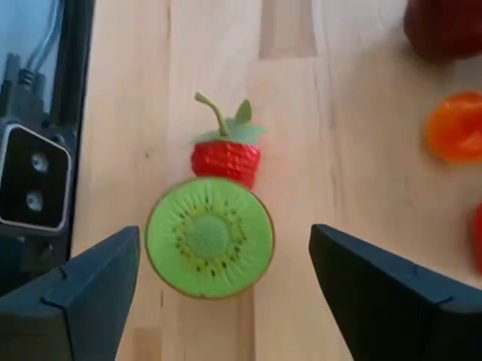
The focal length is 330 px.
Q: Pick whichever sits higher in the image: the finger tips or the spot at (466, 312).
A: The finger tips.
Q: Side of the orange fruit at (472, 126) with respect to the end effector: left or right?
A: right
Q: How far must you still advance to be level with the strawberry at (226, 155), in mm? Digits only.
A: 37
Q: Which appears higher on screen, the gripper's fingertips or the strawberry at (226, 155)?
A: The strawberry at (226, 155).
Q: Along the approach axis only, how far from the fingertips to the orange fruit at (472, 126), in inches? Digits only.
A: 1.2
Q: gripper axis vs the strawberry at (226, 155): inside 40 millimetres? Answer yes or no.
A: Yes.
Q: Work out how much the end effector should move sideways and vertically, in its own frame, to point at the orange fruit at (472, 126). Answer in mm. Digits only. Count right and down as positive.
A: 97, -31
